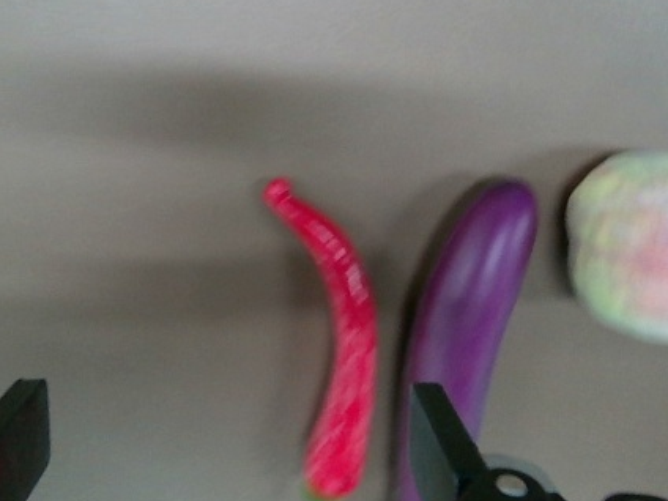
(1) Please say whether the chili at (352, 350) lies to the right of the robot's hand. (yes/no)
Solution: Yes.
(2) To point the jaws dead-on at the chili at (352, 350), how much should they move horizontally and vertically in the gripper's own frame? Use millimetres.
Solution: Right by 48 millimetres and down by 33 millimetres.
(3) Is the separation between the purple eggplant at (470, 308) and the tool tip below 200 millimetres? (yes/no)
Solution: Yes.
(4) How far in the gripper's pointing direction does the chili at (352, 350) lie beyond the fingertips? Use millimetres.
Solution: 113 millimetres.
